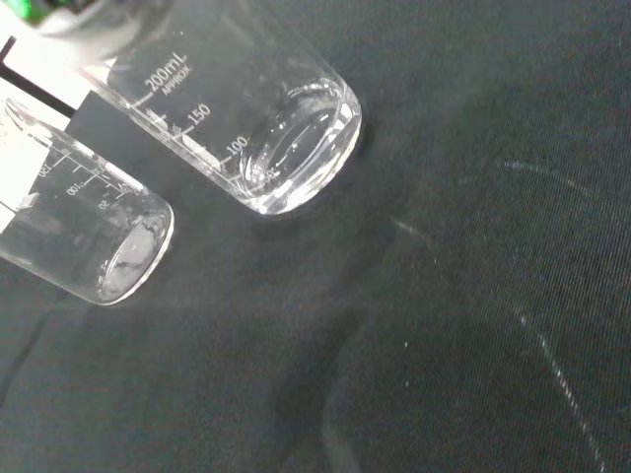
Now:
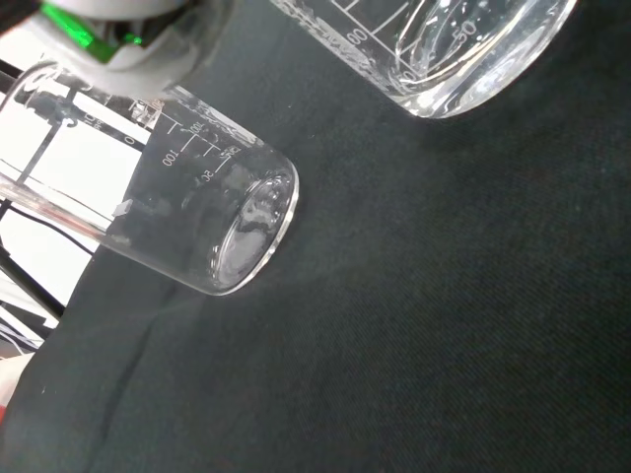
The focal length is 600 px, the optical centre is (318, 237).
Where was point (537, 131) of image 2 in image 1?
[304, 245]
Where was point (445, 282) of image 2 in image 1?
[235, 333]
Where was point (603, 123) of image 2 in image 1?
[331, 253]
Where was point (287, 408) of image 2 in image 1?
[131, 401]
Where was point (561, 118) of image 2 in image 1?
[316, 241]
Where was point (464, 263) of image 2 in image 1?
[248, 323]
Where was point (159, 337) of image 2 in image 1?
[53, 327]
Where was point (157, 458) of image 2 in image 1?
[39, 424]
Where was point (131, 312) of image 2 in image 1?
[33, 299]
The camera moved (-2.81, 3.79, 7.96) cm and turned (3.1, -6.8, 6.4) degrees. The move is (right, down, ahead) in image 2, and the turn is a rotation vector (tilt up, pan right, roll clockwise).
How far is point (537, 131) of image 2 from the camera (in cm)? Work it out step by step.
In image 1: (304, 245)
Lens distortion: small
Without the rotation = (304, 245) rotated by (-3.1, 6.8, -6.4) degrees = (378, 275)
Parallax in x = 378 - 537 = -159 px
Pixels from centre = 378 - 318 = 60 px
Depth = (focal length * move right - pixels from centre * move ahead) / parallax = (600 * (-2.81) - 60 * 7.96) / (-159) = (-1686 - 477.6) / (-159) = -2163.6 / (-159) = 13.6 cm
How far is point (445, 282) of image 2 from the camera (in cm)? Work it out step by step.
In image 1: (235, 333)
Lens distortion: small
Without the rotation = (235, 333) rotated by (-3.1, 6.8, -6.4) degrees = (319, 370)
Parallax in x = 319 - 445 = -126 px
Pixels from centre = 319 - 318 = 1 px
Depth = (focal length * move right - pixels from centre * move ahead) / parallax = (600 * (-2.81) - 1 * 7.96) / (-126) = (-1686 - 7.96) / (-126) = -1693.96 / (-126) = 13.4 cm
